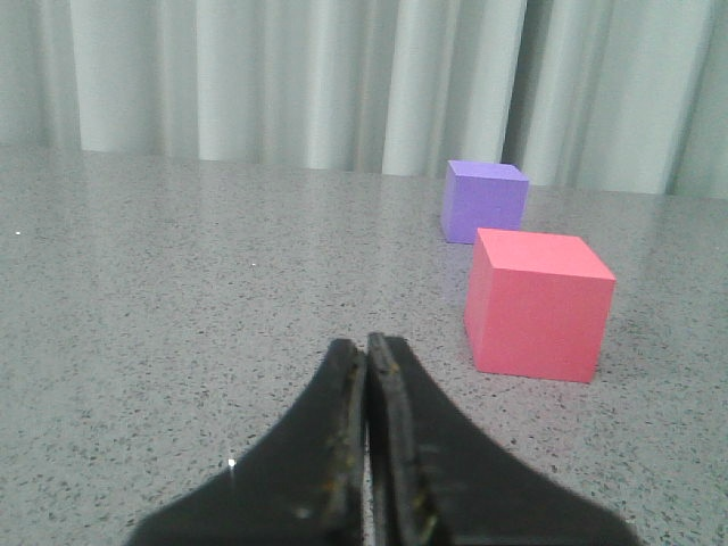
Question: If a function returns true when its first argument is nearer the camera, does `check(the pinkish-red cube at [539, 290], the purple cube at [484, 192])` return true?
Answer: yes

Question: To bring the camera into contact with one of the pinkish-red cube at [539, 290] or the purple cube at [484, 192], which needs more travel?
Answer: the purple cube

